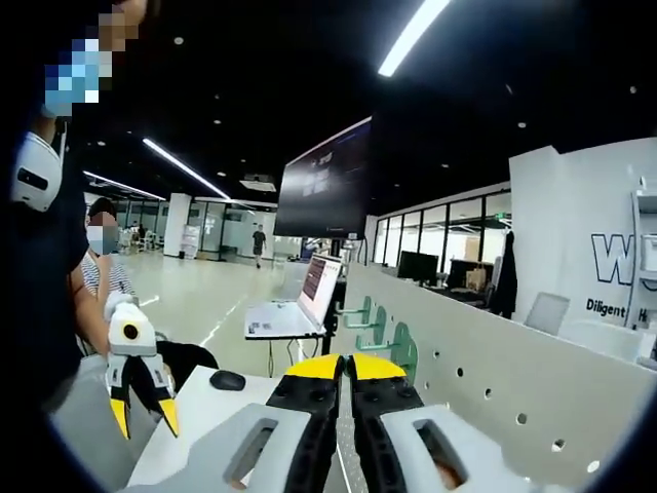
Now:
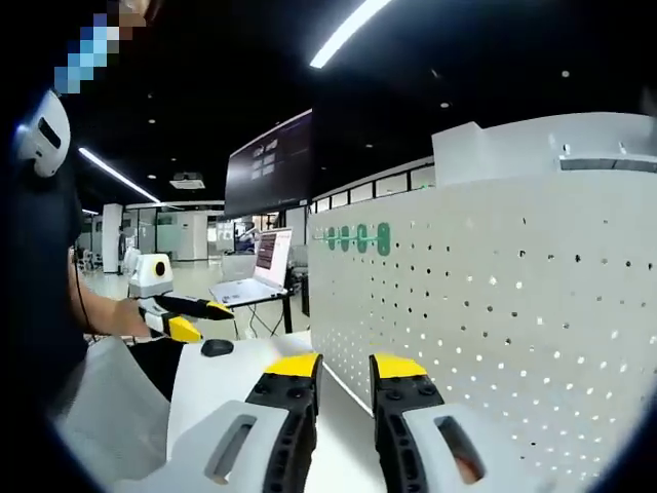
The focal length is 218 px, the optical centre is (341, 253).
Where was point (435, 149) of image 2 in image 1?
[512, 174]
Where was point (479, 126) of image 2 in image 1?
[557, 151]
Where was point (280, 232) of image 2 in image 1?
[330, 261]
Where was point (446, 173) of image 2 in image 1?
[520, 202]
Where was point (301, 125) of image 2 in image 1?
[358, 137]
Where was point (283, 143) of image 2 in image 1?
[338, 157]
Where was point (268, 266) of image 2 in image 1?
[312, 296]
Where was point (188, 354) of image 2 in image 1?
[197, 378]
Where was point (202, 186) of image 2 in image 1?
[273, 189]
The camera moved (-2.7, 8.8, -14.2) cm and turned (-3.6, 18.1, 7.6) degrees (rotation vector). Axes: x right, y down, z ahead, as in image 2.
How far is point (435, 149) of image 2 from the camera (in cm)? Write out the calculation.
Match in image 1: (512, 174)
Lens distortion: too large to triangulate
Estimated depth ≈ 264.3 cm
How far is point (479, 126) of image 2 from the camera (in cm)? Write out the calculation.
Match in image 1: (557, 151)
Lens distortion: too large to triangulate
Estimated depth ≈ 210.5 cm
